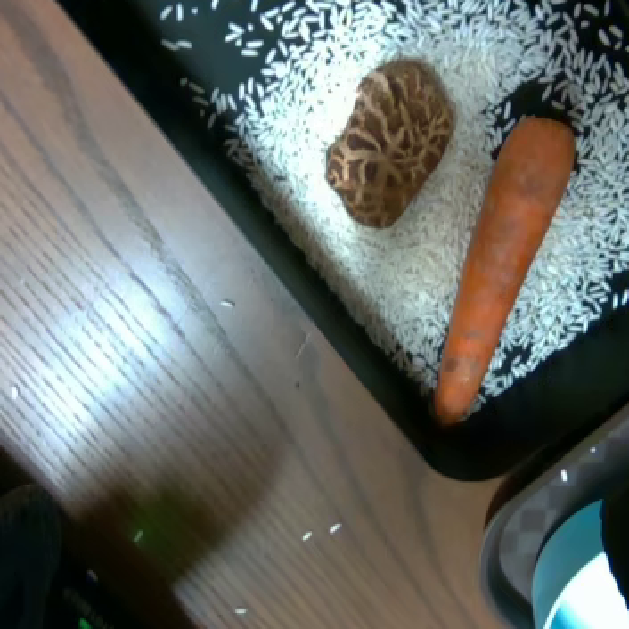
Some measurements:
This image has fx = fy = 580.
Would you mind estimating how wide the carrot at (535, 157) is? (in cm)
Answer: Approx. 2.3 cm.
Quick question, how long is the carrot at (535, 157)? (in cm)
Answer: Approx. 13.0 cm.
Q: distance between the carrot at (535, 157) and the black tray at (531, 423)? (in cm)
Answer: Approx. 11.2 cm.
